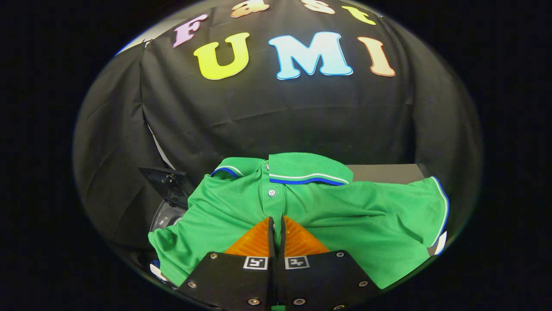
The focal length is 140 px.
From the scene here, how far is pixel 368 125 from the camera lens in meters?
0.597

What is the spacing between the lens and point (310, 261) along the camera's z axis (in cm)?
6.1

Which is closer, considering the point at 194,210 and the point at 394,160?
the point at 194,210

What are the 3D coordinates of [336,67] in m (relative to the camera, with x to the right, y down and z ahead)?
(0.250, -0.474, 0.450)

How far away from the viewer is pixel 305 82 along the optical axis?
1.774 ft

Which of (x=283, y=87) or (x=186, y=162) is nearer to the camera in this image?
(x=283, y=87)

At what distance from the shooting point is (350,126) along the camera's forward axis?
62.8cm

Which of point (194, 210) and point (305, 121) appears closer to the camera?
point (194, 210)

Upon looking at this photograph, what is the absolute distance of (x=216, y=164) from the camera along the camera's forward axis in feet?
2.866

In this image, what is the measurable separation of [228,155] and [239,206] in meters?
0.734

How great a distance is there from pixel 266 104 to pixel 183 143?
590 millimetres

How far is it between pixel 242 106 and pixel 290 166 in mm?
609

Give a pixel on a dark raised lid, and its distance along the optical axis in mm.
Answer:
[161,178], 318 mm

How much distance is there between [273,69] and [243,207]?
66.6 cm

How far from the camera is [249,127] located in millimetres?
722

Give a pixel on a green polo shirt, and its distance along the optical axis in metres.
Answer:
(345, 212), 0.129 metres

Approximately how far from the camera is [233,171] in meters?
0.190

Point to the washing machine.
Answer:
(166, 216)

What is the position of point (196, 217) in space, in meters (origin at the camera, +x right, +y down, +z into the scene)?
(-0.109, 0.084, 0.148)

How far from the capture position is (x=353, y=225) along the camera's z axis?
0.119 meters
